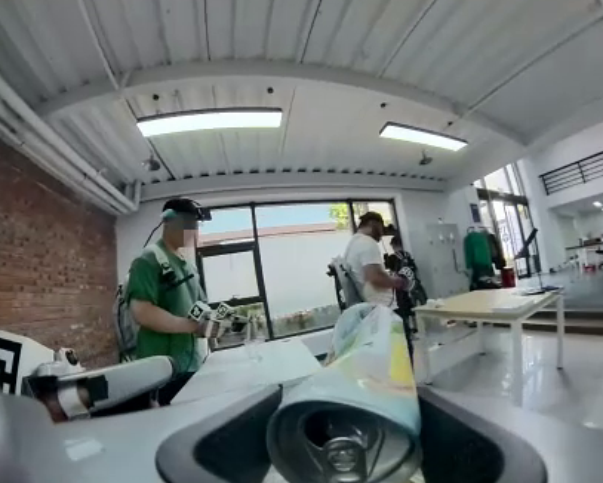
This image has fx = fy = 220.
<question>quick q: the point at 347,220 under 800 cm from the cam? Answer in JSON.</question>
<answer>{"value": true}</answer>
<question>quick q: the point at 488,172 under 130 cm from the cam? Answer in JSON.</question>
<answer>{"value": false}</answer>
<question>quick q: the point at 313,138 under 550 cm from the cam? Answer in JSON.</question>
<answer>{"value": true}</answer>
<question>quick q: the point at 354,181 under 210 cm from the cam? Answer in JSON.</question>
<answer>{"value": false}</answer>
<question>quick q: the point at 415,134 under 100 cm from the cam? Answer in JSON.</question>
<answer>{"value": false}</answer>
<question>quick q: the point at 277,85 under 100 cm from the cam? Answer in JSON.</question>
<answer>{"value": false}</answer>
